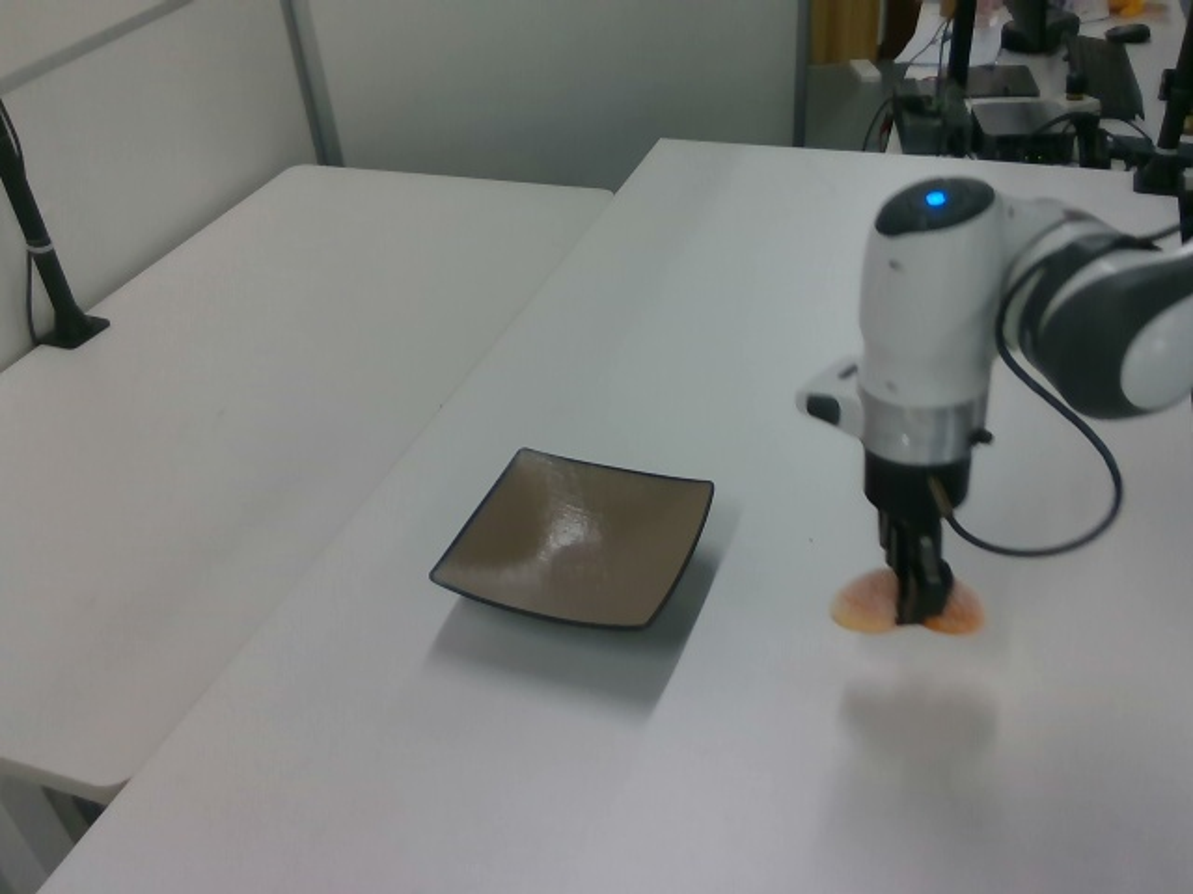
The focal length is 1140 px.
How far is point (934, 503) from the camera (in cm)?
79.8
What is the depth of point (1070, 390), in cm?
67.9
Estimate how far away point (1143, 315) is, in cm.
64.4
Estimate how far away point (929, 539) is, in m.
0.818
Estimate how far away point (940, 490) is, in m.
0.792
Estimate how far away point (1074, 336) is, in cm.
66.5
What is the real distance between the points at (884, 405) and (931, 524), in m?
0.108
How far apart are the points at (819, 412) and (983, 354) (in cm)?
12.5
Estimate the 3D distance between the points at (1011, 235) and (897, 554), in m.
0.255
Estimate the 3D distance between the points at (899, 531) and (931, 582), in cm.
4.8
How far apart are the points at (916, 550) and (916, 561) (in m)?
0.027
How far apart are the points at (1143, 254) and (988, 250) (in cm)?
8.8
